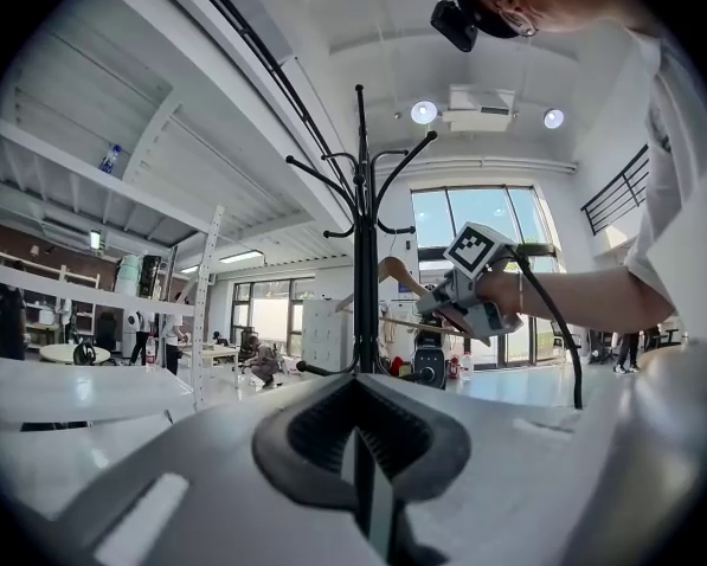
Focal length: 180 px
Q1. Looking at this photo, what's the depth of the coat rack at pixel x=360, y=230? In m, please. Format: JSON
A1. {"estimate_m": 0.39}

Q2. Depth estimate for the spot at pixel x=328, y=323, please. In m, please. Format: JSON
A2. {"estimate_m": 3.35}

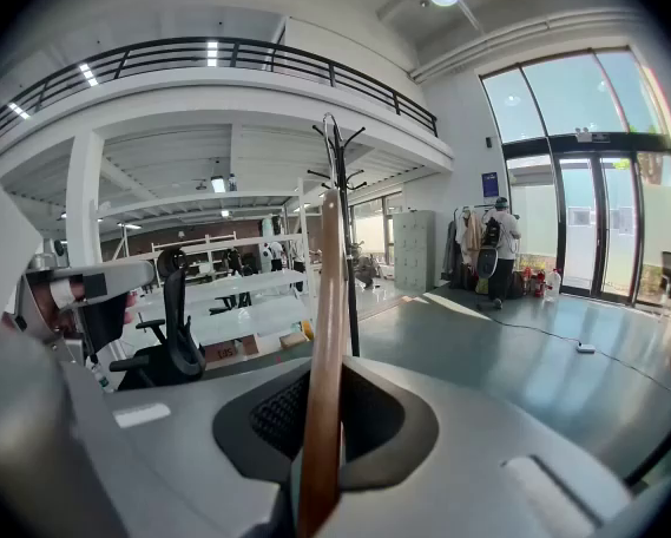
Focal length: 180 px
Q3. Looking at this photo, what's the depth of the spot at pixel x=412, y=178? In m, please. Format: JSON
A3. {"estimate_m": 3.68}

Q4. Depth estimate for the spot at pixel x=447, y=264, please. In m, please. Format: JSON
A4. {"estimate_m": 3.24}

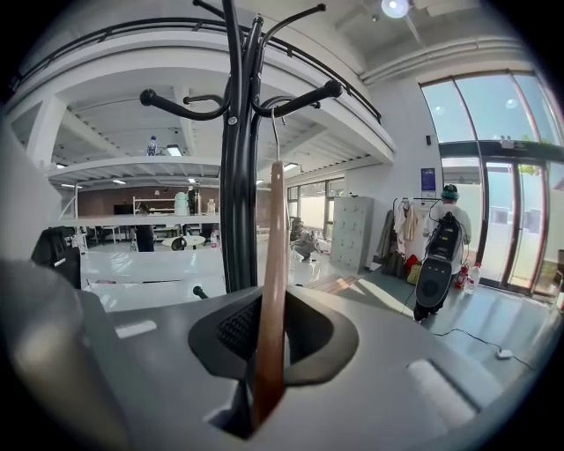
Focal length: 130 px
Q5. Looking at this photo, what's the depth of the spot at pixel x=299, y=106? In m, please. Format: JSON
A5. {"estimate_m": 0.14}

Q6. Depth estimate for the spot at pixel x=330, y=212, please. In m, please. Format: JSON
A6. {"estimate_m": 4.04}

